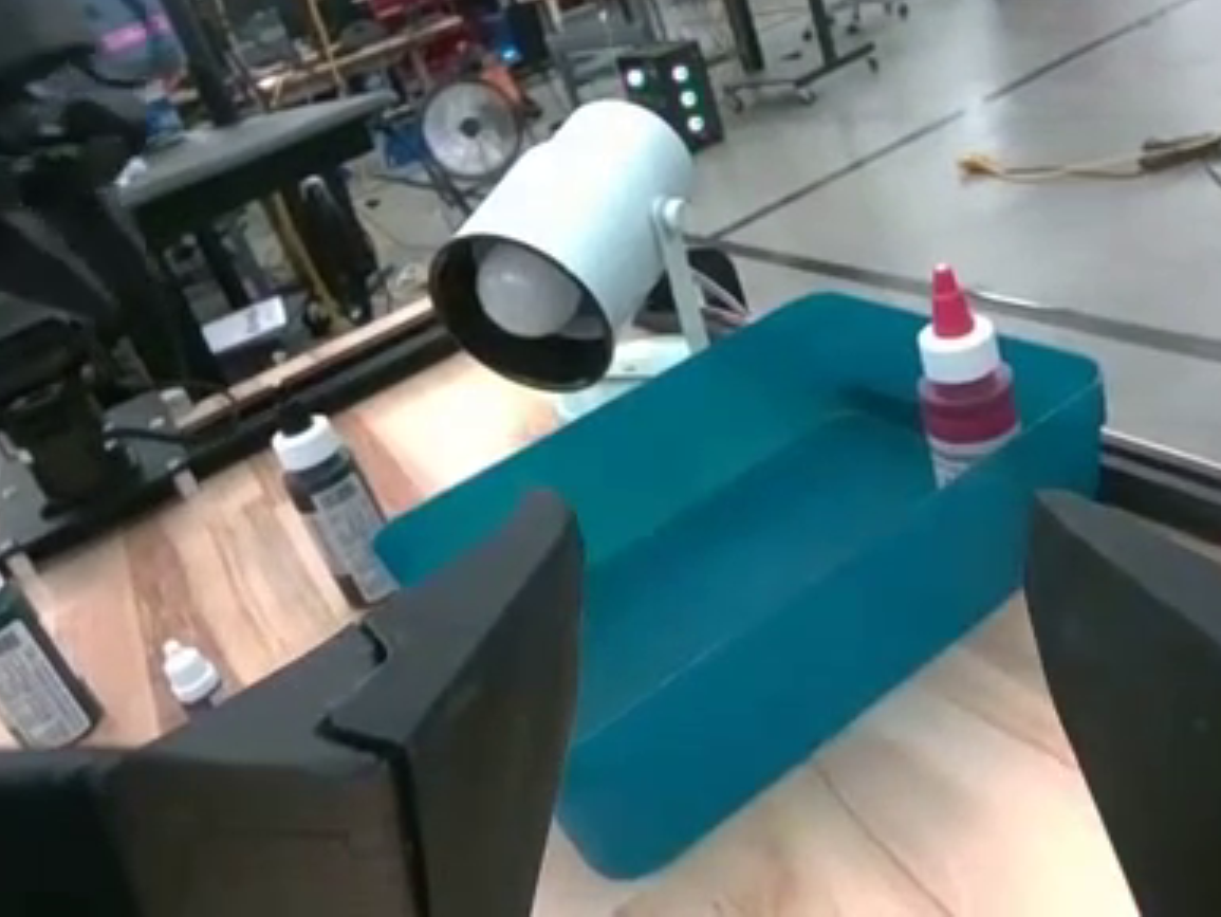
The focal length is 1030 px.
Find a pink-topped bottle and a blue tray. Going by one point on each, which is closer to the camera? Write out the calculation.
Pink-topped bottle: at (968, 379), depth ≈ 37.2 cm
Blue tray: at (778, 525), depth ≈ 47.2 cm
Compare the depths: 37.2 < 47.2
Closer to the camera: pink-topped bottle
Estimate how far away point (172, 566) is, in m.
0.607
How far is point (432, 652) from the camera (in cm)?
7.0
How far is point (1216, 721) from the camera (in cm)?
7.2
